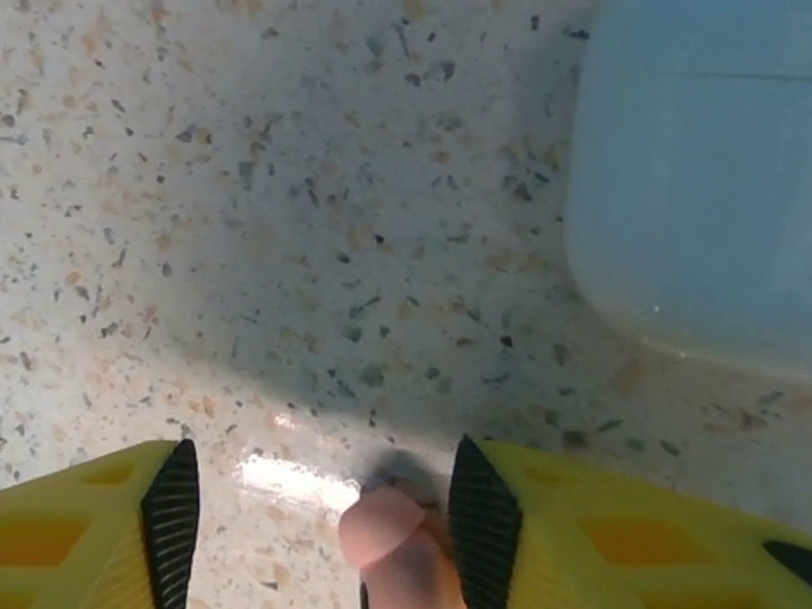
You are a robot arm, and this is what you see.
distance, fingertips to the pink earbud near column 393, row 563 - 2 cm
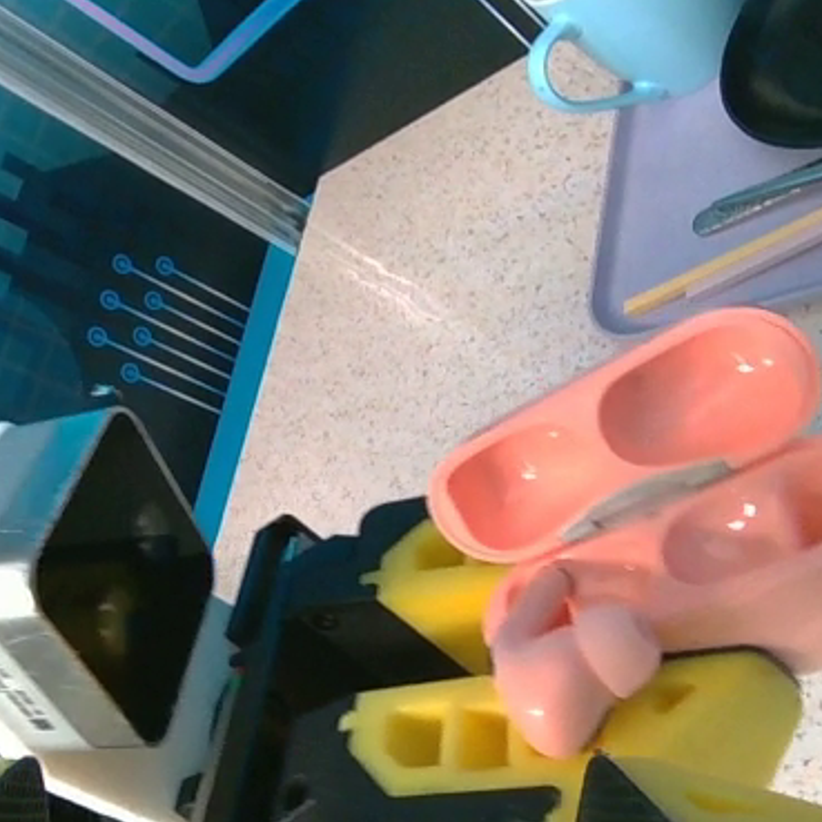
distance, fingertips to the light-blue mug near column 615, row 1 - 45 cm
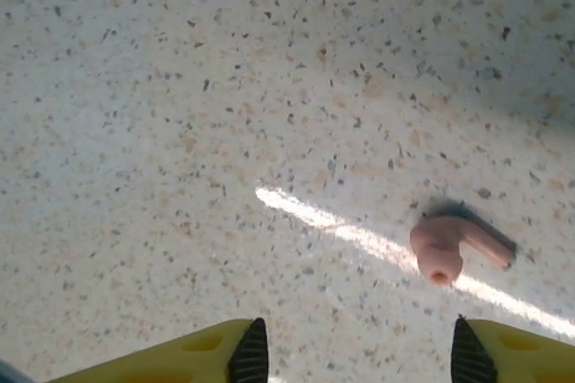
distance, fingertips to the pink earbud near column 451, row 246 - 6 cm
